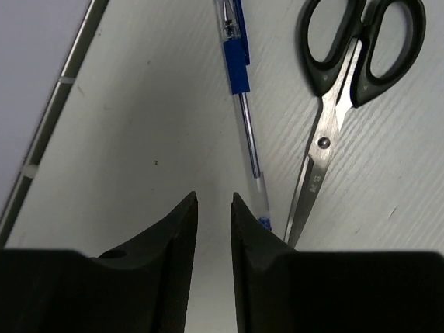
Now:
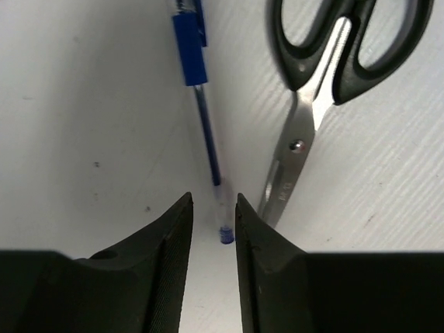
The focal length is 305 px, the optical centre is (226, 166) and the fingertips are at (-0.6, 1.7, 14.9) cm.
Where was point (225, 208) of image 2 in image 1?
[263, 198]
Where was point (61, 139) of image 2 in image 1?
[129, 142]
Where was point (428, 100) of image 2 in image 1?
[433, 103]
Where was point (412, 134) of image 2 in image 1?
[423, 133]
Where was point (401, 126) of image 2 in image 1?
[413, 126]
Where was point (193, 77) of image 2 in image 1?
[238, 87]
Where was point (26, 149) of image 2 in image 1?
[100, 151]
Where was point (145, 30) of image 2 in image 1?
[202, 54]
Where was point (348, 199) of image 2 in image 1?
[372, 192]
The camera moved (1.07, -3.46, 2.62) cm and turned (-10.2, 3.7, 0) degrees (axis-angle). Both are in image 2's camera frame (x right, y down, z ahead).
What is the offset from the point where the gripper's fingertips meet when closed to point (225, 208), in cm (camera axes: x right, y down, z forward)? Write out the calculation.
In image 1: (263, 198)
Lens distortion: small
With the camera's turn undone = (263, 198) rotated by (10.2, -3.7, 0) degrees = (243, 143)
Disparity in y = 143 - 208 = -65 px
Pixels from centre = 143 - 166 = -23 px
Depth = (focal length * move down - pixels from centre * move ahead) / disparity = (305 * (-3.46) - (-23) * 2.62) / (-65) = (-1055.3 - (-60.26)) / (-65) = -995.04 / (-65) = 15.3 cm
Right of the camera = (x - centre x) * depth / focal length = (225 - 226) * 15.3 / 305 = -0.1 cm
Down from the camera = (y - centre y) * depth / focal length = (208 - 166) * 15.3 / 305 = 2.1 cm
From the fingertips = (right, down, depth) - fingertips = (-0.1, 2.1, 15.3) - (-0.6, 1.7, 14.9) = (0.5, 0.4, 0.4) cm
Between the fingers? yes
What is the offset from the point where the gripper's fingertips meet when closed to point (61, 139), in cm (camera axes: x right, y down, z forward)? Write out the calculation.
In image 1: (129, 142)
Lens distortion: small
With the camera's turn undone = (129, 142) rotated by (10.2, -3.7, 0) degrees = (103, 85)
Disparity in y = 85 - 139 = -54 px
Pixels from centre = 85 - 166 = -81 px
Depth = (focal length * move down - pixels from centre * move ahead) / disparity = (305 * (-3.46) - (-81) * 2.62) / (-54) = (-1055.3 - (-212.22)) / (-54) = -843.08 / (-54) = 15.6 cm
Right of the camera = (x - centre x) * depth / focal length = (61 - 226) * 15.6 / 305 = -8.4 cm
Down from the camera = (y - centre y) * depth / focal length = (139 - 166) * 15.6 / 305 = -1.4 cm
From the fingertips = (right, down, depth) - fingertips = (-8.4, -1.4, 15.6) - (-0.6, 1.7, 14.9) = (-7.8, -3.1, 0.7) cm
Between the fingers? no
